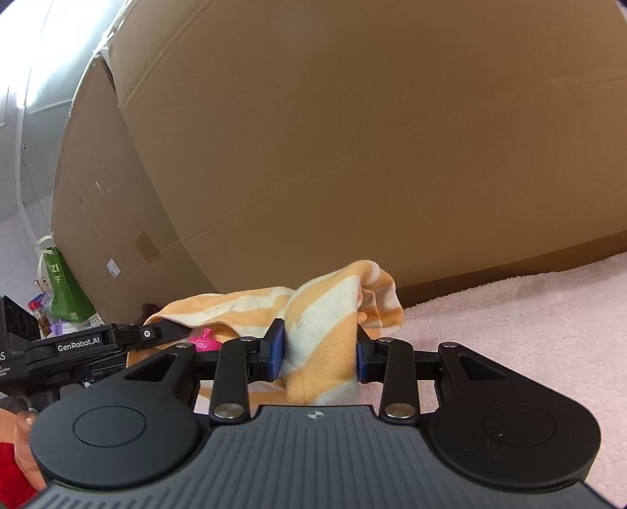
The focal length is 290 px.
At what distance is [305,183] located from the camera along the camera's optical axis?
0.297 metres

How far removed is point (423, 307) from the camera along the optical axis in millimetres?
268

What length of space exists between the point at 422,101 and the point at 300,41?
0.407 feet

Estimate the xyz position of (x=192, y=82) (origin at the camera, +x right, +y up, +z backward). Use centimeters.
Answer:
(-14.5, 20.5, -27.5)

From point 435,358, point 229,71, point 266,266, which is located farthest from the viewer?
point 266,266

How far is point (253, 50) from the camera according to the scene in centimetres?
23.4

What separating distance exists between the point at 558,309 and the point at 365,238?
207mm

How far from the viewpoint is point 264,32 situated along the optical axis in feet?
0.721

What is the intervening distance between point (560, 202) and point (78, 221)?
98.5cm

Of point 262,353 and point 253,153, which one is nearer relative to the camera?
point 262,353

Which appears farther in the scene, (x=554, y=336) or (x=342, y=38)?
(x=342, y=38)

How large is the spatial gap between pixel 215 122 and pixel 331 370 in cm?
29.5

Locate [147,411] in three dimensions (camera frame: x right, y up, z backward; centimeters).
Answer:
(-3.8, -3.4, -5.1)

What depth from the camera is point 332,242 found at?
1.070 feet

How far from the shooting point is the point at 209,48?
9.63 inches

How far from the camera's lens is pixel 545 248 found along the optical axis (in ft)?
0.756

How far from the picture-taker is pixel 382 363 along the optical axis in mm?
96

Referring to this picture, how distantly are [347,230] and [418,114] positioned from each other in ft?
0.466

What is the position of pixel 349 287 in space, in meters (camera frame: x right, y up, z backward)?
(0.015, -0.013, -0.130)

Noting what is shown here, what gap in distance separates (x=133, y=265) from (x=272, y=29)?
1.827ft

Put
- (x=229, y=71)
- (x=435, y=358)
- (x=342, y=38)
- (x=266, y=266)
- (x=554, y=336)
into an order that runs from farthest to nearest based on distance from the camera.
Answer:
(x=266, y=266) > (x=229, y=71) > (x=342, y=38) > (x=554, y=336) > (x=435, y=358)

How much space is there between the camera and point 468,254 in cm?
27.4

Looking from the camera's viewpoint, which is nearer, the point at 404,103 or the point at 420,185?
the point at 404,103
